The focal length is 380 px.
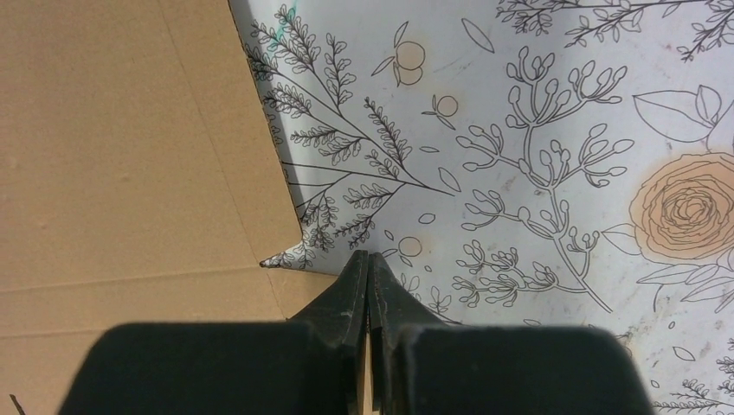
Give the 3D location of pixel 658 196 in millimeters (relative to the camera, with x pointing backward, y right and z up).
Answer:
(-124, 96, 5)

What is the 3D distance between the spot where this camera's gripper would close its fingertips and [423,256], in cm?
2.2

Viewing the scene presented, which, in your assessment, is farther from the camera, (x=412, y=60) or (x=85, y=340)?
(x=85, y=340)

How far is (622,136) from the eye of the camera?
0.12m

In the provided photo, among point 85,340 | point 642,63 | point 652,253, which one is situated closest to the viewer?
point 642,63

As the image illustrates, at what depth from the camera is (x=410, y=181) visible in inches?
5.40

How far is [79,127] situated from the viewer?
0.484 feet

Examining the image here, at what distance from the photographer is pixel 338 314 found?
0.270 ft

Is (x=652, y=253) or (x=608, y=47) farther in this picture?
(x=652, y=253)

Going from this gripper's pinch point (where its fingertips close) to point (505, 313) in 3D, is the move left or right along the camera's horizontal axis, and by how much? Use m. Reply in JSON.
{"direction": "right", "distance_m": 0.056}

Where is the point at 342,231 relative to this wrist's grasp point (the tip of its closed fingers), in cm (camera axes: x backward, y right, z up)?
(0.0, -1.0, 1.1)

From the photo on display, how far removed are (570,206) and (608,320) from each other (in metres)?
0.05

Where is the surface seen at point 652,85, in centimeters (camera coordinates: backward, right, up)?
(-11.2, 8.5, 3.8)

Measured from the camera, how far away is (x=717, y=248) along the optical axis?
0.13m

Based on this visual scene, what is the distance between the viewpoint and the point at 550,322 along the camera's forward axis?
14.9 centimetres

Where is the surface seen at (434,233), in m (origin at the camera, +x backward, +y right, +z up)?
(-0.143, 0.024, -0.008)

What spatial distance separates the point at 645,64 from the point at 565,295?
8.3 cm

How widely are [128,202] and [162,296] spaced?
0.153 ft

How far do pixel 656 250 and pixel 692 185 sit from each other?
0.98 inches

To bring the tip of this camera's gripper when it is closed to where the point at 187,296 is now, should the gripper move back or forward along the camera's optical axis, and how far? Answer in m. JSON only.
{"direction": "forward", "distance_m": 0.022}

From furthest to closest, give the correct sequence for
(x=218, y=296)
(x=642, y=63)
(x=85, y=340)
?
(x=85, y=340) > (x=218, y=296) > (x=642, y=63)

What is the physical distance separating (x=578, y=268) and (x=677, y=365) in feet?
0.20

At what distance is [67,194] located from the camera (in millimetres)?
162

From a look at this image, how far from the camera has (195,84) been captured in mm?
133

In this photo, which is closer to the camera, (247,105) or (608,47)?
(608,47)

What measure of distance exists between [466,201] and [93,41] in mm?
146

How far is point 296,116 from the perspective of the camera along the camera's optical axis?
135 millimetres
